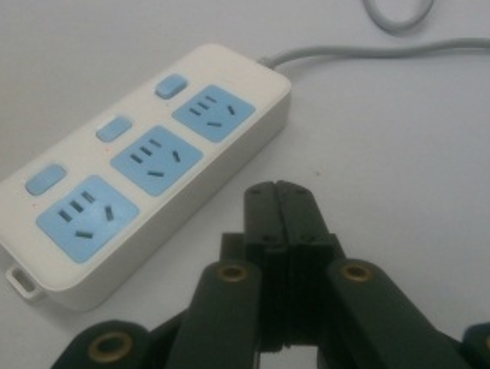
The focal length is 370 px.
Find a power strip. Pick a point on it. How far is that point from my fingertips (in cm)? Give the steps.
Where the fingertips would meet: at (270, 215), depth ≈ 11.2 cm
Power strip: at (81, 215), depth ≈ 16.4 cm
Ahead = object depth - fingertip depth = 16.4 - 11.2 = 5.2 cm
Right of the fingertips ≈ -7.9 cm
Down from the fingertips ≈ 0.4 cm
Total distance = √(ahead² + right² + down²) = √(5.2² + (-7.9)² + 0.4²) = 9.5 cm
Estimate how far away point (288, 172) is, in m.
0.214
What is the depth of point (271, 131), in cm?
22.0
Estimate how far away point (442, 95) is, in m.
0.254
